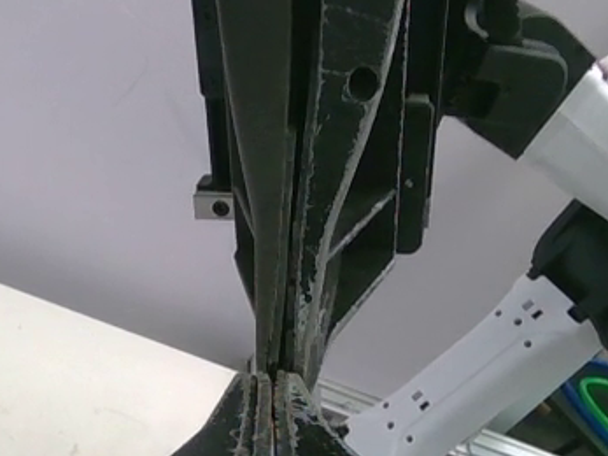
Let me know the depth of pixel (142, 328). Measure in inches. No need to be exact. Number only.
32
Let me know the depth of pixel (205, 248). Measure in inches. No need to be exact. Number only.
31
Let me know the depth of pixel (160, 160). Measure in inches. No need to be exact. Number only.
29
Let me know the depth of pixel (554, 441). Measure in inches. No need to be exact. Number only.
42
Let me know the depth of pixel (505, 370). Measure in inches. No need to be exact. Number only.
19
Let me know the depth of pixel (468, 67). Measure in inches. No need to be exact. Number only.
11
